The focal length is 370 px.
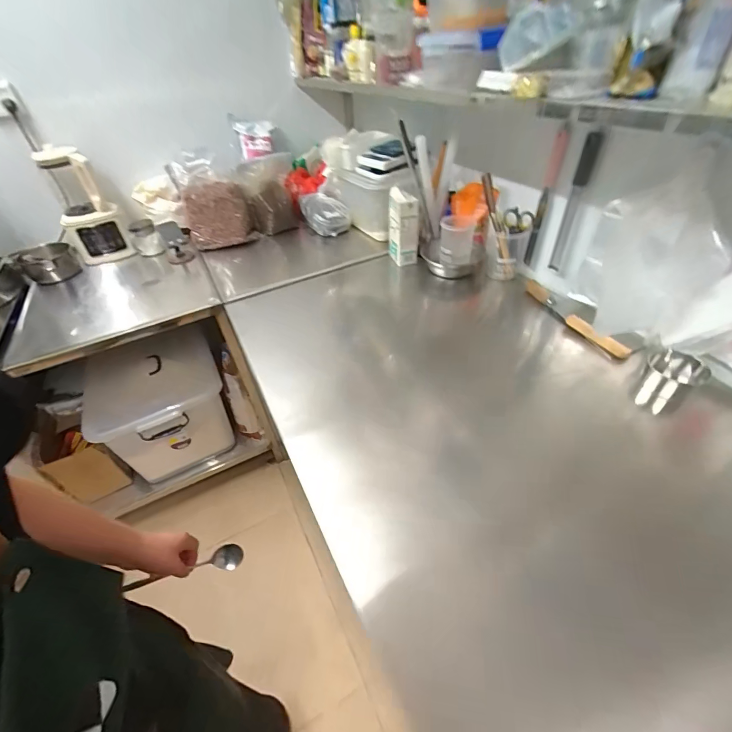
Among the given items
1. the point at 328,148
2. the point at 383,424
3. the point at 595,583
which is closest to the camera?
the point at 595,583

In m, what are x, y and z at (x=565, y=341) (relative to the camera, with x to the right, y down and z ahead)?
(0.482, -0.058, 0.892)

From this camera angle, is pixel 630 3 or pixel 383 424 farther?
pixel 383 424

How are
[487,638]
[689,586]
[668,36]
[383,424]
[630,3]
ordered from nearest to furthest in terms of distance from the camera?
1. [668,36]
2. [630,3]
3. [689,586]
4. [487,638]
5. [383,424]

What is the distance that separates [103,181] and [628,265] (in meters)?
1.697

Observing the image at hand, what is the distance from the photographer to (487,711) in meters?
0.963

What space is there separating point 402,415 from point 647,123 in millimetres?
1049

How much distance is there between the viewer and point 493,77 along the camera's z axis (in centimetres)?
63.6

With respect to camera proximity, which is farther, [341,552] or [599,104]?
[341,552]

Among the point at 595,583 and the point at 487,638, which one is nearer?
the point at 595,583

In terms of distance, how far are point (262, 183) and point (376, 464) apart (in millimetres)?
1127

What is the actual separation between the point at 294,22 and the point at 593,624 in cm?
194.6

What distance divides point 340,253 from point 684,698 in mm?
1415

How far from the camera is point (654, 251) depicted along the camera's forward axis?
0.676 meters

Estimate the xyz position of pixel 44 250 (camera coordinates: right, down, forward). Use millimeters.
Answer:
(-1052, -378, 1207)

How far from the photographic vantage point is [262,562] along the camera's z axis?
1.301 meters

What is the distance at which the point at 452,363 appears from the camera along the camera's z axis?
4.018ft

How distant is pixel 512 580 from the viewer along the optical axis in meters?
1.120

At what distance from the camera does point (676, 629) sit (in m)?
0.777

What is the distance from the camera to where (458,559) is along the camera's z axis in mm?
1231

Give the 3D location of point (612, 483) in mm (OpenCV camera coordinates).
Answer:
(627, 300, 938)

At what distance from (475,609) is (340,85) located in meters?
1.645

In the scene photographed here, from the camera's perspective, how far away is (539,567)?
42.51 inches
